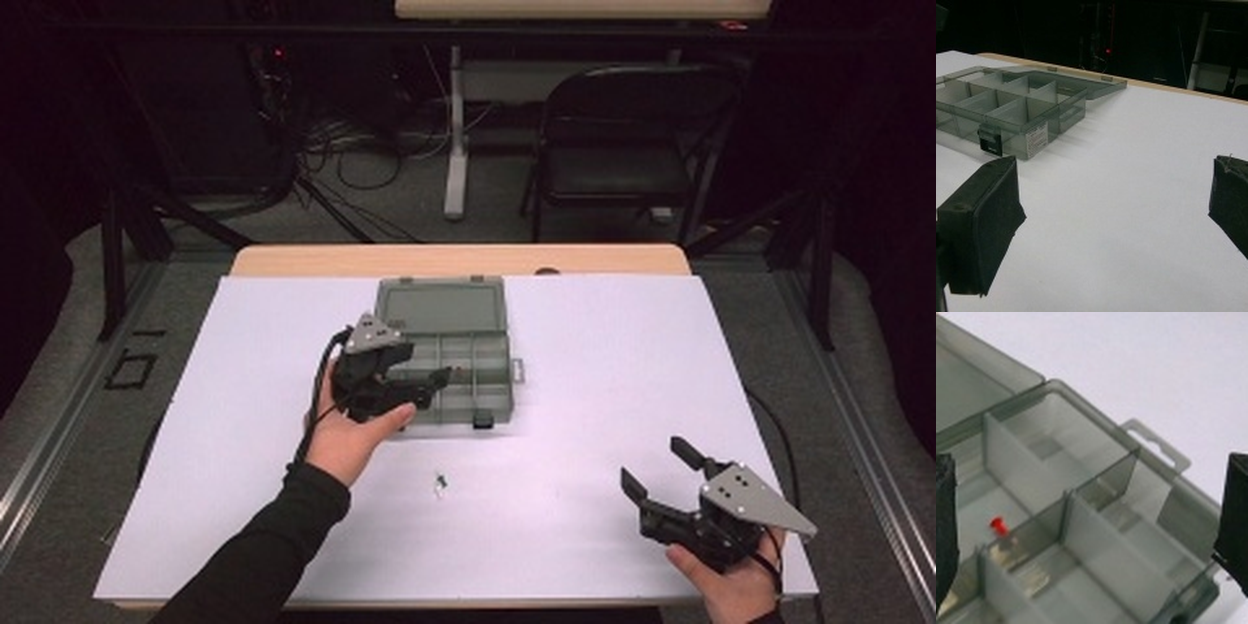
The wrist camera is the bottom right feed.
Question: Where along the depth axis is the box at (x=1025, y=461), counting from the camera?
[A] 373 mm
[B] 223 mm
Answer: B

Question: Does the spot at (x=1029, y=579) sit beyond the 500 mm mark from the camera?
[A] Yes
[B] No
Answer: B

Question: What margin of depth does the spot at (x=1201, y=405) have over the spot at (x=1027, y=541)?
[A] 124 mm
[B] 178 mm
[C] 86 mm
Answer: A

Question: For this photo, is the spot at (x=1182, y=450) or the spot at (x=1027, y=496) closer to the camera?
[A] the spot at (x=1027, y=496)
[B] the spot at (x=1182, y=450)
Answer: A

Question: Straight-line distance, the box at (x=1025, y=461) to the spot at (x=986, y=390)?
[A] 78 mm
[B] 41 mm
Answer: A

Question: What's the length of the vector from the spot at (x=1201, y=405) to the spot at (x=1027, y=541)?
[A] 313 mm
[B] 178 mm
Answer: B

Question: I'd like the distance from the camera to the spot at (x=969, y=453).
[A] 994 mm
[B] 495 mm
[C] 1998 mm
[D] 246 mm
Answer: D

